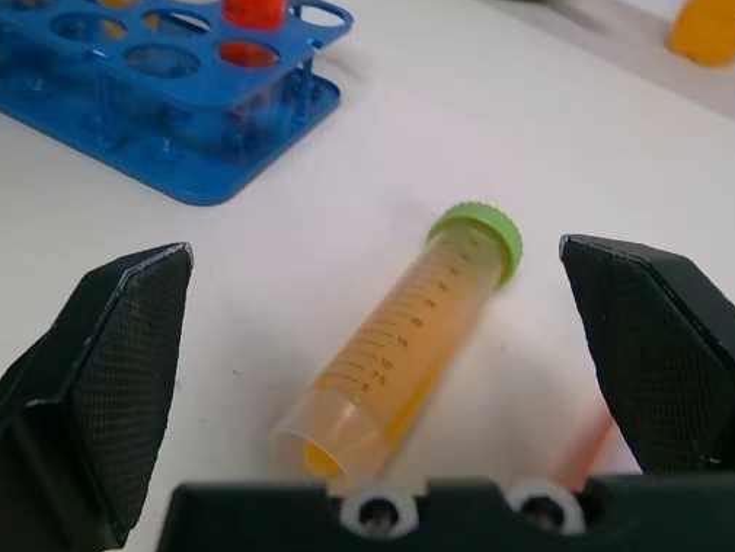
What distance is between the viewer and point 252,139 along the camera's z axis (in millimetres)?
249

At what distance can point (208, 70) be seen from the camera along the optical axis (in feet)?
0.702

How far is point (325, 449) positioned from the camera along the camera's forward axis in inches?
5.83

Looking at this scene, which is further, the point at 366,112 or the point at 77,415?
the point at 366,112

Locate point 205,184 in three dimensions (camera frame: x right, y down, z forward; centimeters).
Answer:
(-6.4, -3.7, 22.4)

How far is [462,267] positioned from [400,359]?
50 mm

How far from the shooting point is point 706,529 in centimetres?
4.9

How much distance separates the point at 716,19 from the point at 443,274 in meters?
0.460

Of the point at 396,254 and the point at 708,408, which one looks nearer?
the point at 708,408

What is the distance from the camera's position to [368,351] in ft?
0.558

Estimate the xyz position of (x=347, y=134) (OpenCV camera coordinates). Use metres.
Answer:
(-0.010, -0.070, 0.284)

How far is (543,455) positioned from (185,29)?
224 mm

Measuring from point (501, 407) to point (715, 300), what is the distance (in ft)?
0.396

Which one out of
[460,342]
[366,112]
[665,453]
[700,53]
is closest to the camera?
[665,453]

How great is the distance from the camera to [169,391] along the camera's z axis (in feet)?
0.295

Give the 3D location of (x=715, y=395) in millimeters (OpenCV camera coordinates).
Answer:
(39, 13, 67)

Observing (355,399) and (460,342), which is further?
(460,342)

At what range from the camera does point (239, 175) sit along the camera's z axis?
0.765 ft

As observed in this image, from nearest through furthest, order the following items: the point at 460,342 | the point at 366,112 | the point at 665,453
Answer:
the point at 665,453
the point at 460,342
the point at 366,112

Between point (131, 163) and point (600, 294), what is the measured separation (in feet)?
0.621

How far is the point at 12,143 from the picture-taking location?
22.0 centimetres

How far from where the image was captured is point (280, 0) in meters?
0.245

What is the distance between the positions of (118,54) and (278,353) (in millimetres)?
128
